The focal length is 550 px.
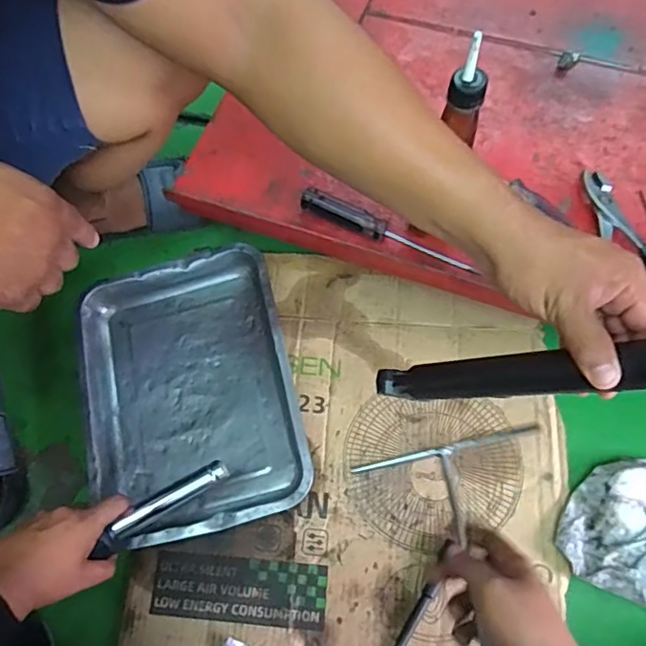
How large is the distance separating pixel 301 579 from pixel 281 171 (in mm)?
492

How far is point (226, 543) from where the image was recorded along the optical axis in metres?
0.629

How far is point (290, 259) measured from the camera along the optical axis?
2.632 feet

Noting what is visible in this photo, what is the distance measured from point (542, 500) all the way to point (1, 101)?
2.227ft

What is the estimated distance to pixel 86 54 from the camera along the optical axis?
0.436 metres

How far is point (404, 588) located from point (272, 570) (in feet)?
0.502

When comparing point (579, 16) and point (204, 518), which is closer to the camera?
point (204, 518)

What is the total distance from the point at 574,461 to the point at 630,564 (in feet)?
0.587

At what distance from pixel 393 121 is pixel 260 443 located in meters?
0.422

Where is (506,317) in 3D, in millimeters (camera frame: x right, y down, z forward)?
(243, -5, 733)

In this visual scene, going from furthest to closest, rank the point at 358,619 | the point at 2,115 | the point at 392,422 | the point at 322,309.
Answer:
the point at 322,309 → the point at 392,422 → the point at 358,619 → the point at 2,115

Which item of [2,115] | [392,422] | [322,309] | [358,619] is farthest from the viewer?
[322,309]

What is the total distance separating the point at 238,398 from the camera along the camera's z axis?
701 millimetres

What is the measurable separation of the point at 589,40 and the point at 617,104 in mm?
106

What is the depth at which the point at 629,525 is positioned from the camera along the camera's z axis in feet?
1.983

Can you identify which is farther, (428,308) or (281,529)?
(428,308)

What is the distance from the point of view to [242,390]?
2.308 feet

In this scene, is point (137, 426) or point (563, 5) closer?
point (137, 426)

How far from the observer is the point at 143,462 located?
2.231 feet

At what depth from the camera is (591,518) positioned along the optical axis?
2.026ft

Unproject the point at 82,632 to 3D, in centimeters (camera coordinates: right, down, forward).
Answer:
(-29.4, 37.8, 63.3)

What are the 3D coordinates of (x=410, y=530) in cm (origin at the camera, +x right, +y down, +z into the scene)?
(10.3, 24.6, 63.1)

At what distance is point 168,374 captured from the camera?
0.727m
